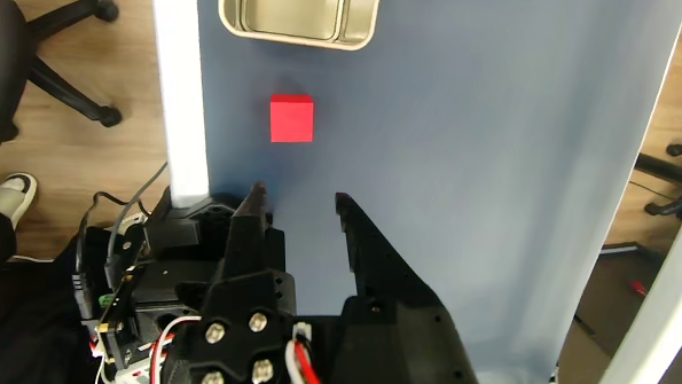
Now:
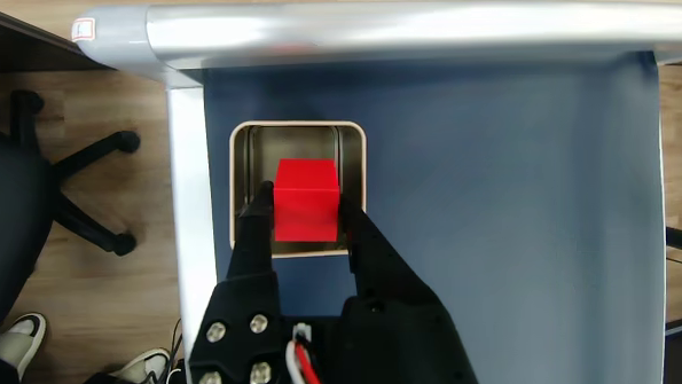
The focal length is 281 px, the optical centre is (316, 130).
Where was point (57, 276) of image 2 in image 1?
[44, 141]
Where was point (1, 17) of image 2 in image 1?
out of view
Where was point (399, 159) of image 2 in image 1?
[404, 12]
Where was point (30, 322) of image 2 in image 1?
[20, 180]
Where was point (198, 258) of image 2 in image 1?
[179, 83]
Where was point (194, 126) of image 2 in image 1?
out of view
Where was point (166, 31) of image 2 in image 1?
out of view
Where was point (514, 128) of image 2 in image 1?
out of view
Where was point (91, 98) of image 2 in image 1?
out of view
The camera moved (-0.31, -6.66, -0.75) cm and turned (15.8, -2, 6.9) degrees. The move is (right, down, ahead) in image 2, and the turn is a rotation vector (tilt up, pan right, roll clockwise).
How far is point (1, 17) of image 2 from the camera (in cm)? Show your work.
In image 1: out of view, so can't triangulate
Estimated depth ≈ 46.8 cm
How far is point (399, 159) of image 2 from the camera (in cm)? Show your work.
In image 1: (404, 12)
Lens distortion: small
Corrected for the turn = (404, 12) rotated by (-15.8, 2, -6.9) degrees = (398, 85)
Parallax in y = 85 − 159 = -74 px
Pixels from centre = 85 − 130 = -45 px
Depth = (focal length × move down − pixels from centre × move ahead) ÷ parallax = (281 × (-6.66) − (-45) × (-0.75)) ÷ (-74) = (-1871.46 − 33.75) ÷ (-74) = -1905.21 ÷ (-74) = 25.7 cm
